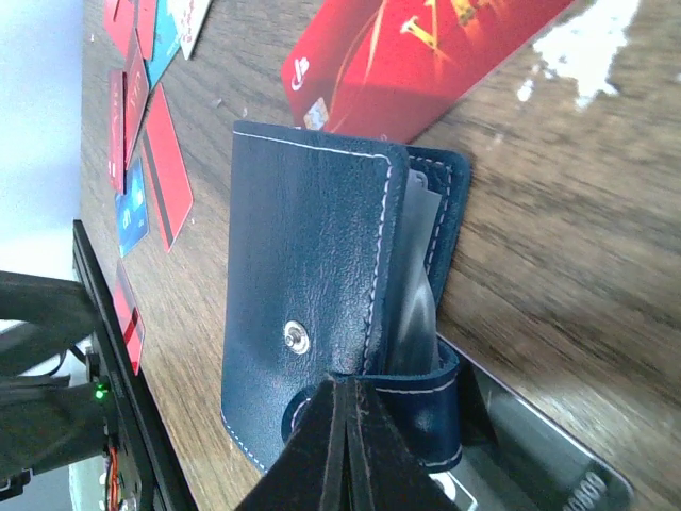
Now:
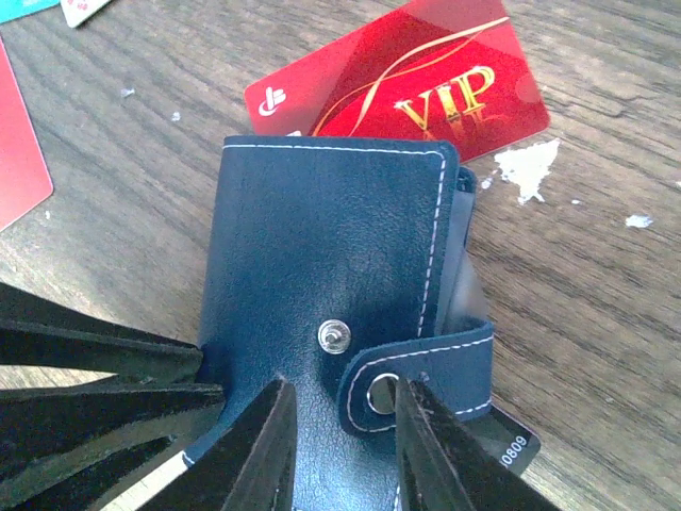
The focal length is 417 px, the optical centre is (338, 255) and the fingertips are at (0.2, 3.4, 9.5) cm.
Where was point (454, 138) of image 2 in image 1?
[468, 47]
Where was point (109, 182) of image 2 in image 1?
[216, 185]
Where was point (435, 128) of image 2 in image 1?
[446, 41]
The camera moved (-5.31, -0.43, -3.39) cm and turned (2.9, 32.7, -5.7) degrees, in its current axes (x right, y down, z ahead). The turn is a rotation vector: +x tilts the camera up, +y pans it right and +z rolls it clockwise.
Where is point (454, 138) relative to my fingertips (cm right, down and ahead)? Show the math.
In image 1: (468, 47)
Lens distortion: small
Corrected for the turn = (468, 47) rotated by (-2.9, -32.7, 5.7) degrees = (242, 79)
Shift in x = 242 - 454 = -212 px
Pixels from centre = 242 - 338 = -96 px
Depth = (focal length * move right - pixels from centre * move ahead) / shift = (417 * (-5.31) - (-96) * (-3.39)) / (-212) = (-2214.27 - 325.44) / (-212) = -2539.71 / (-212) = 12.0 cm
Right of the camera = (x - centre x) * depth / focal length = (454 - 338) * 12.0 / 417 = 3.3 cm
Down from the camera = (y - centre y) * depth / focal length = (138 - 255) * 12.0 / 417 = -3.4 cm
From the fingertips = (right, down, depth) - fingertips = (3.3, -3.4, 12.0) - (0.2, 3.4, 9.5) = (3.1, -6.8, 2.5) cm
Between the fingers? no
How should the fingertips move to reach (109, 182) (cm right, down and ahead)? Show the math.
In image 1: (216, 185)
Lens distortion: small
Corrected for the turn = (216, 185) rotated by (-2.9, -32.7, 5.7) degrees = (-125, 148)
Shift in x = -125 - 109 = -234 px
Pixels from centre = -125 - 338 = -463 px
Depth = (focal length * move right - pixels from centre * move ahead) / shift = (417 * (-5.31) - (-463) * (-3.39)) / (-234) = (-2214.27 - 1569.57) / (-234) = -3783.84 / (-234) = 16.2 cm
Right of the camera = (x - centre x) * depth / focal length = (109 - 338) * 16.2 / 417 = -8.9 cm
Down from the camera = (y - centre y) * depth / focal length = (182 - 255) * 16.2 / 417 = -2.8 cm
From the fingertips = (right, down, depth) - fingertips = (-8.9, -2.8, 16.2) - (0.2, 3.4, 9.5) = (-9.1, -6.2, 6.7) cm
Between the fingers? no
